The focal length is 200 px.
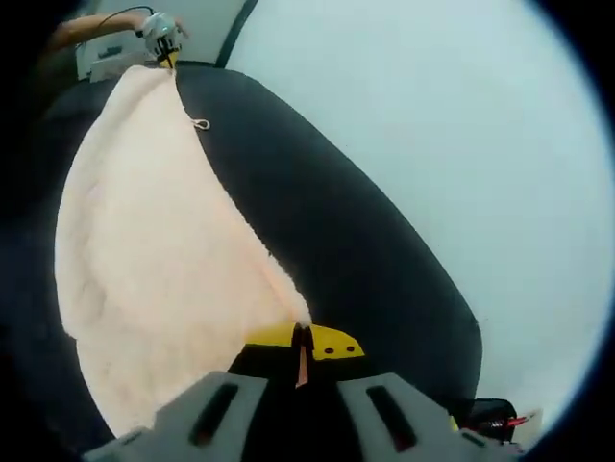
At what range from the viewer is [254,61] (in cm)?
57.4

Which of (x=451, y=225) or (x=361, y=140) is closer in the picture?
(x=451, y=225)

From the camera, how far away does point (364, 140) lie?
0.402 m

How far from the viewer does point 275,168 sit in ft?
0.857

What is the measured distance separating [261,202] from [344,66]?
42.7 centimetres

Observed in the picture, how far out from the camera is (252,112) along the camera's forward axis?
14.37 inches

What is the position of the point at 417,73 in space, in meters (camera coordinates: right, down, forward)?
(0.223, -0.315, 0.268)

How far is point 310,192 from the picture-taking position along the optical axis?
263 mm

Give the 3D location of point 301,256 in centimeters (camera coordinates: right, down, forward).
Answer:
(-0.5, 2.5, 18.8)

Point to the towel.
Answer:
(154, 250)

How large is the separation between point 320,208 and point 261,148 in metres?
0.130

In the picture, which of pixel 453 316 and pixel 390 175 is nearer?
pixel 453 316

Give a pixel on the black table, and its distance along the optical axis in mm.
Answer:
(346,241), 236 mm

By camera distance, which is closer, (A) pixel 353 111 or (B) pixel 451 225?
(B) pixel 451 225

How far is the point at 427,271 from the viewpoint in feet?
0.953

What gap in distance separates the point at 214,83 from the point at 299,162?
1.353ft

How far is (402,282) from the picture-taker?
239mm

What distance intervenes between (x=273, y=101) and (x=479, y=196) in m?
0.552

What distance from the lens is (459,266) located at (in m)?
0.317
